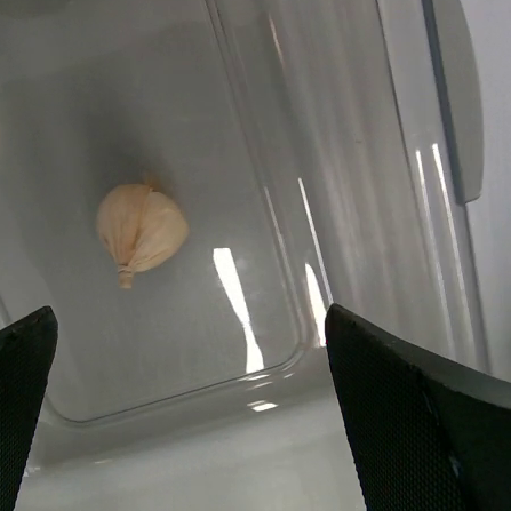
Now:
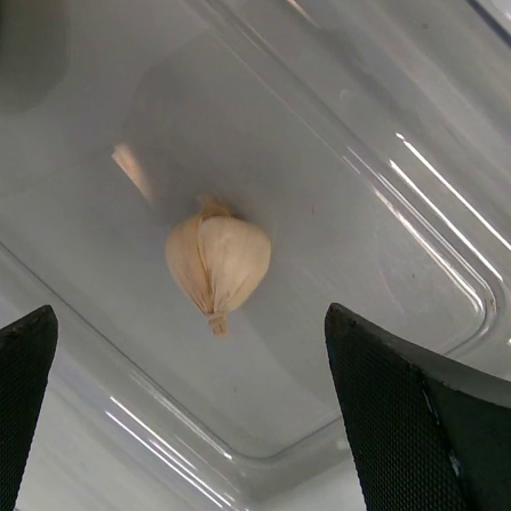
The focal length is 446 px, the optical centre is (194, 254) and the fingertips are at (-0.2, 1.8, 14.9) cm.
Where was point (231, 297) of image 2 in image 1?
[146, 260]
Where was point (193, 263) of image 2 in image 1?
[132, 220]
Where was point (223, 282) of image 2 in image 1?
[146, 245]
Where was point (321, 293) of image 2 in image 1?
[202, 290]
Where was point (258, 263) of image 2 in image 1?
[175, 243]
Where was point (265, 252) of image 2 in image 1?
[183, 236]
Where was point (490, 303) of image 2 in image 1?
[301, 344]
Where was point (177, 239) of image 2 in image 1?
[125, 196]
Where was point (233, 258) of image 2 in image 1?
[163, 230]
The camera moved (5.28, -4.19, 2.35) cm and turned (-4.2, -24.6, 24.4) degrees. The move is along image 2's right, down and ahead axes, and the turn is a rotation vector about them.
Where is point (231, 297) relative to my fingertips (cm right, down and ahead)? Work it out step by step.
In image 1: (146, 260)
Lens distortion: small
Without the rotation = (146, 260) rotated by (4.2, 24.6, -24.4) degrees = (337, 205)
Shift in x = 337 - 231 = 106 px
Pixels from centre = 337 - 194 = 143 px
Depth = (focal length × move right - pixels from centre × move ahead) / shift = (446 × 5.28 - 143 × 2.35) / 106 = (2354.88 - 336.05) / 106 = 2018.83 / 106 = 19.0 cm
Right of the camera = (x - centre x) × depth / focal length = (231 - 194) × 19.0 / 446 = 1.6 cm
Down from the camera = (y - centre y) × depth / focal length = (297 - 254) × 19.0 / 446 = 1.8 cm
Offset = (right, down, depth) - fingertips = (1.6, 1.8, 19.0) - (-0.2, 1.8, 14.9) = (1.8, 0.0, 4.1) cm
Between the fingers? no
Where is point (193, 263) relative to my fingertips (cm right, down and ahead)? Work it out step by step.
In image 1: (132, 220)
Lens distortion: small
Without the rotation = (132, 220) rotated by (4.2, 24.6, -24.4) degrees = (306, 174)
Shift in x = 306 - 193 = 113 px
Pixels from centre = 306 - 194 = 112 px
Depth = (focal length × move right - pixels from centre × move ahead) / shift = (446 × 5.28 - 112 × 2.35) / 113 = (2354.88 - 263.2) / 113 = 2091.68 / 113 = 18.5 cm
Right of the camera = (x - centre x) × depth / focal length = (193 - 194) × 18.5 / 446 = 0.0 cm
Down from the camera = (y - centre y) × depth / focal length = (263 - 254) × 18.5 / 446 = 0.4 cm
Offset = (right, down, depth) - fingertips = (0.0, 0.4, 18.5) - (-0.2, 1.8, 14.9) = (0.2, -1.4, 3.6) cm
Between the fingers? no
